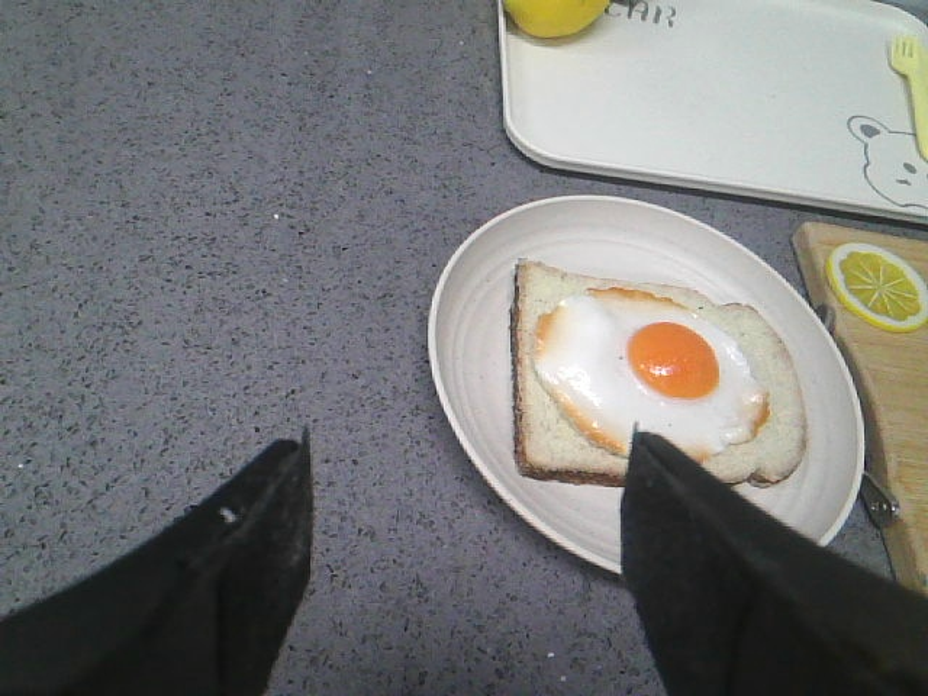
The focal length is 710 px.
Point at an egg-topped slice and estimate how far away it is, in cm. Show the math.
Location: (627, 358)
Endpoints: (534, 364), (757, 381)
Size in the image = √((757 - 534)² + (381 - 364)²) = 224 px
Actual size ≈ 10.5 cm
Distance = focal length × actual size / size in the image = 710 × 10.5 / 224 = 33.3 cm
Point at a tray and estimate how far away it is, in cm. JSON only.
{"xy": [775, 100], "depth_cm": 50.9}
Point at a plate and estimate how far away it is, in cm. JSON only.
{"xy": [598, 235], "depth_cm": 37.6}
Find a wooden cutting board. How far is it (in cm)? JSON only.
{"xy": [888, 363], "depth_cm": 37.2}
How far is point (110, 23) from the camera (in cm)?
41.0
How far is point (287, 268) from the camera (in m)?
0.335
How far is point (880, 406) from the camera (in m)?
0.342
